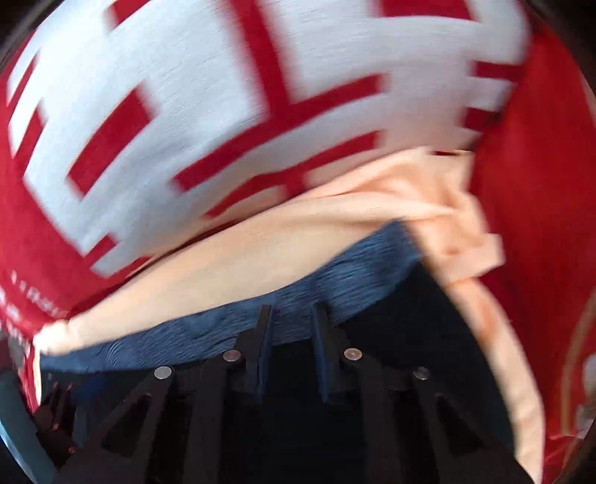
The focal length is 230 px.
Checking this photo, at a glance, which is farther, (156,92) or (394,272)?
(394,272)

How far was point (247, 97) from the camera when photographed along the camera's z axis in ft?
0.248

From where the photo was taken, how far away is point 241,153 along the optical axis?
0.321 feet

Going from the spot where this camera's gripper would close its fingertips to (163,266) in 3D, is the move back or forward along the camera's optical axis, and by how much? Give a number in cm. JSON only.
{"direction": "forward", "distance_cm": 3.0}

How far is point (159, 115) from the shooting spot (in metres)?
0.073

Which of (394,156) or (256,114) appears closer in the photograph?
(256,114)

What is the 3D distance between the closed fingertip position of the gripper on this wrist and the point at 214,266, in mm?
67

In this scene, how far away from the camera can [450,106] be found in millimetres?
85

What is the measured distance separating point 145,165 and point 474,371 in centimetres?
18.7

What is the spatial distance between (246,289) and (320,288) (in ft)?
0.174

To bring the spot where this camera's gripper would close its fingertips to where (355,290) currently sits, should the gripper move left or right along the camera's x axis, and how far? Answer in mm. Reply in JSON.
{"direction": "right", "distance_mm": 30}

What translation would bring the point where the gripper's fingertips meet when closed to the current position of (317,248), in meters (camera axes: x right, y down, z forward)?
(0.013, -0.040, 0.011)

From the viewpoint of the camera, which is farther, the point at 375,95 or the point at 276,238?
the point at 276,238

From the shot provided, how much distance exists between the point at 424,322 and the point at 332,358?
5.4 centimetres

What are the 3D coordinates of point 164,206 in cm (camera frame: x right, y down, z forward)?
(-7.0, -2.6, 10.9)

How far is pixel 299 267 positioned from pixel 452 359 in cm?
10.3

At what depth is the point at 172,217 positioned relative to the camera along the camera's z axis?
0.119 meters

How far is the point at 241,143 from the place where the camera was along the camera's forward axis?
0.305 ft

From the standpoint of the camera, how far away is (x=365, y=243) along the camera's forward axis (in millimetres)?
118

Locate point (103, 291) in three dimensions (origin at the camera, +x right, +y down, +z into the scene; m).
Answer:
(-0.184, 0.037, 0.163)

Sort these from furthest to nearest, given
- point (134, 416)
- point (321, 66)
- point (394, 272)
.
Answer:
point (394, 272) > point (321, 66) > point (134, 416)

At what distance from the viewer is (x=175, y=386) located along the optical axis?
0.210 feet

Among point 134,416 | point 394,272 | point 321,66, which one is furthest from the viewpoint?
point 394,272

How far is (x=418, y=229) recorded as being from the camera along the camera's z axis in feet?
0.399

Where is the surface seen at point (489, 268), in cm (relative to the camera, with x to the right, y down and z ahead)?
(11.2, 0.8, 9.6)

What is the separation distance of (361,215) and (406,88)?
0.254 ft

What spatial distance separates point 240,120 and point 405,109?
80 millimetres
